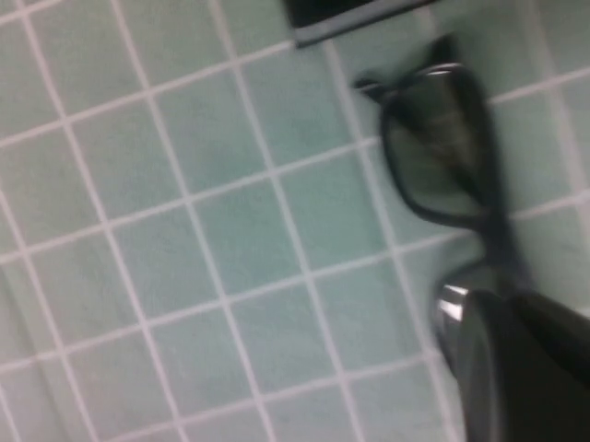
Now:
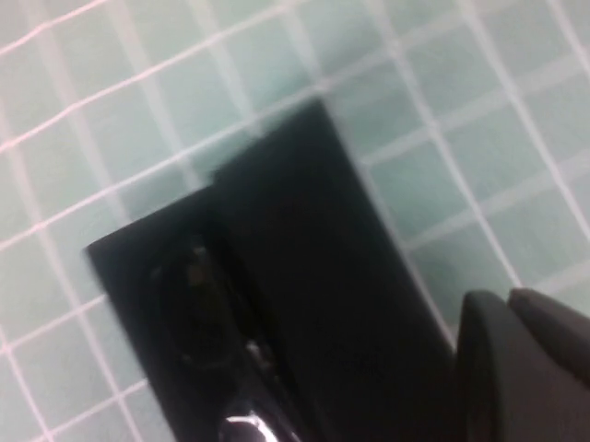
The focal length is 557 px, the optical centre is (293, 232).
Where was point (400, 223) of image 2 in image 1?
out of view
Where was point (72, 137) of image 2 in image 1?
out of view
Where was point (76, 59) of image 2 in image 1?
out of view
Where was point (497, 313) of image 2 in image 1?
on the gripper
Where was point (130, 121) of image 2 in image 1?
out of view
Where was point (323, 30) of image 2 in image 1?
out of view
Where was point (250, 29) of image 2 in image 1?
out of view
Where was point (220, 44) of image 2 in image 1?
out of view
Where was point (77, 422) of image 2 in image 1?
out of view
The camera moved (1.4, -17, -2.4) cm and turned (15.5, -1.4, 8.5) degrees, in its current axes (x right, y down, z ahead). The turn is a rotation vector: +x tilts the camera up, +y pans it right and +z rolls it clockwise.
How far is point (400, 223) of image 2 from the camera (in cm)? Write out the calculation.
Same point in image 1: out of view, so can't triangulate
Estimated depth: about 29.0 cm
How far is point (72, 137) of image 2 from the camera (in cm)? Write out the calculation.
Same point in image 1: out of view, so can't triangulate
Estimated depth: about 30.9 cm
